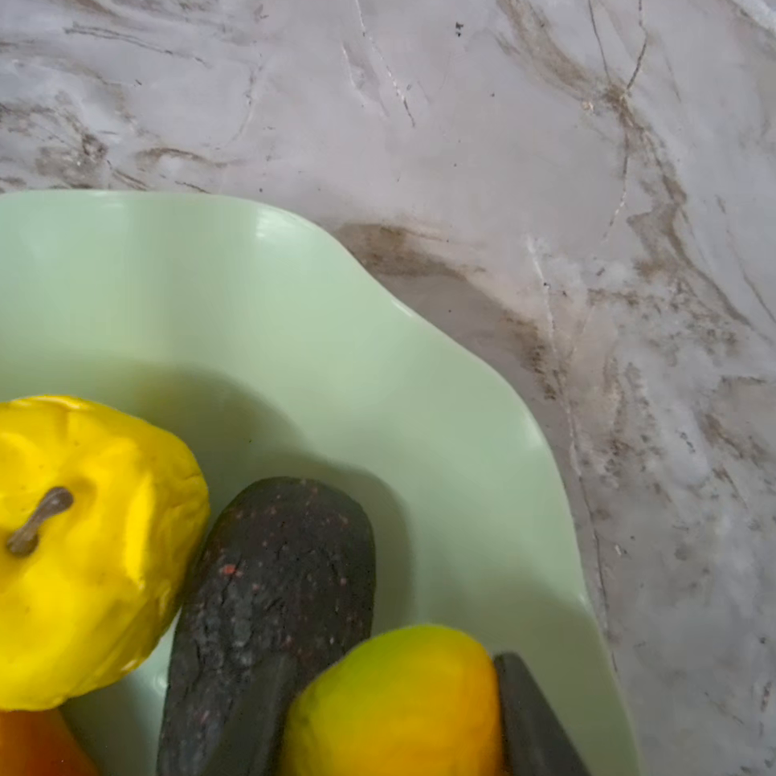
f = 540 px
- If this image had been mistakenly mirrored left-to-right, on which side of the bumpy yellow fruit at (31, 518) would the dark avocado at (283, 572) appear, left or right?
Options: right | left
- left
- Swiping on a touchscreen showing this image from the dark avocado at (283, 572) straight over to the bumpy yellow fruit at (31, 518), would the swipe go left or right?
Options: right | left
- left
